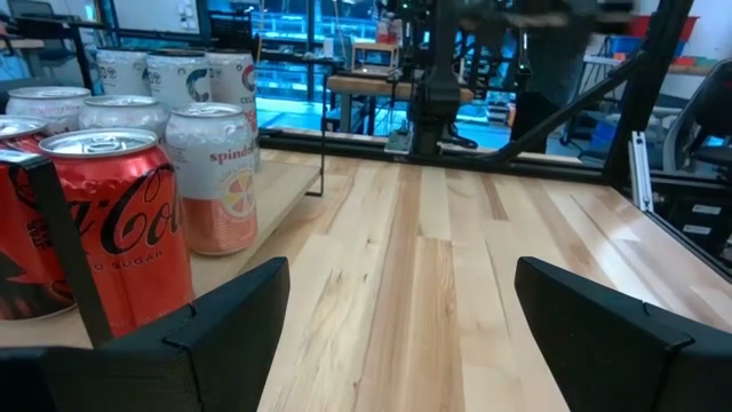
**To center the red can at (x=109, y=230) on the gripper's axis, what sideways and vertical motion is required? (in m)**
left: 0.147 meters / down: 0.021 meters

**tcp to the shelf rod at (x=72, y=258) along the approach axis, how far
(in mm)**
44 millimeters

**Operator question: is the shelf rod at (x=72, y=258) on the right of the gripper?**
nope

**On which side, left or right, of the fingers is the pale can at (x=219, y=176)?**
left

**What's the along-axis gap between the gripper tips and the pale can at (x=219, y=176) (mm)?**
186 millimeters

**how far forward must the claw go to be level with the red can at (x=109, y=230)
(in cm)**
8.1 centimeters

